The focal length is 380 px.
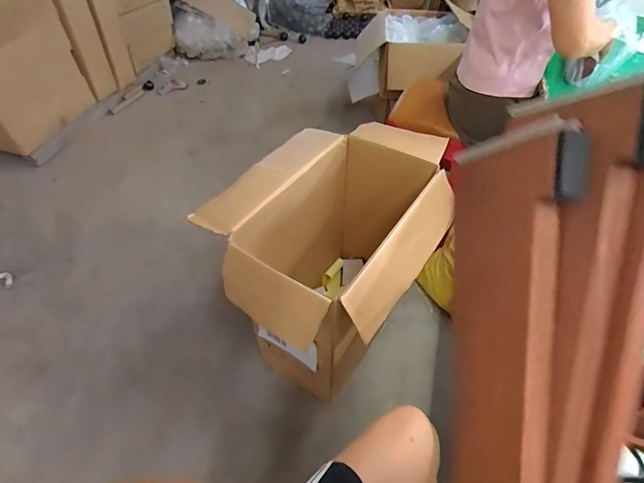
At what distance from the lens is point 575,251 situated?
18.1 cm

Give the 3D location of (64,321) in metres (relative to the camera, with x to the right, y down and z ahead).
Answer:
(-0.927, 0.289, 1.353)

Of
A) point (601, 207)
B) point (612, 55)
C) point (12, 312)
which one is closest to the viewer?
point (601, 207)

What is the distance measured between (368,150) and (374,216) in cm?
27.2

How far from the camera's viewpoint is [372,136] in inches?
41.72

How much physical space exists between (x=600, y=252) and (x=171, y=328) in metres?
1.181

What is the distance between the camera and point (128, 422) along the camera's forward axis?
106.9 cm

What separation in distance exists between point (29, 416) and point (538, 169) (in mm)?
1365

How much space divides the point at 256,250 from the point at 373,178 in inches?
19.02

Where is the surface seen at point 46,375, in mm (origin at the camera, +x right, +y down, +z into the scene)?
(-767, 374, 1048)

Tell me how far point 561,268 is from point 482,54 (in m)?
1.071

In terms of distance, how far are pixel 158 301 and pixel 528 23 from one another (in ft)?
4.556

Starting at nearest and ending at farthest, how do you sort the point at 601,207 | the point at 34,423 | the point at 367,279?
the point at 601,207 → the point at 367,279 → the point at 34,423

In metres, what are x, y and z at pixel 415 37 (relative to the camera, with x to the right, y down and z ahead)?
(0.442, -0.960, 1.773)

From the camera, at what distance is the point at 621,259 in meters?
0.171

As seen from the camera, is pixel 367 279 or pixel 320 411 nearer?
pixel 367 279

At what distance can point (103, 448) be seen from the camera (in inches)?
41.23

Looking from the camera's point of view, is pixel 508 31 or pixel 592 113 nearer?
pixel 592 113

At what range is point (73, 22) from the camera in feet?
6.754

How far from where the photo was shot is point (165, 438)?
107.0 centimetres

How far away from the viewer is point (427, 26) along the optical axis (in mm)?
1831

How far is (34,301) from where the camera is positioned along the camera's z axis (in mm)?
1355

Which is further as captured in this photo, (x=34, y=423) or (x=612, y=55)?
(x=34, y=423)
